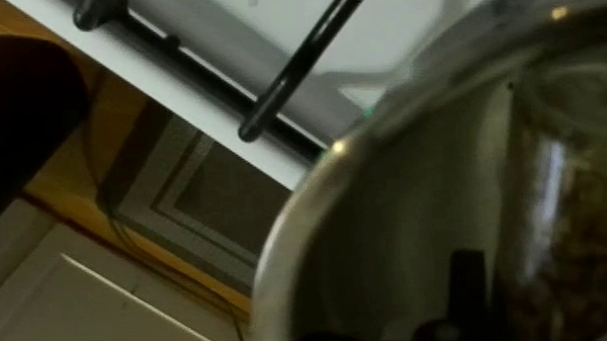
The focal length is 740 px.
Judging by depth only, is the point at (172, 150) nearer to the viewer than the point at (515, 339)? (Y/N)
N

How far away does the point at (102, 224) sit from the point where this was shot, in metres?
1.81

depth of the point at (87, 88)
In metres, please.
1.58

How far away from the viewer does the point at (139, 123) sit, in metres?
1.60

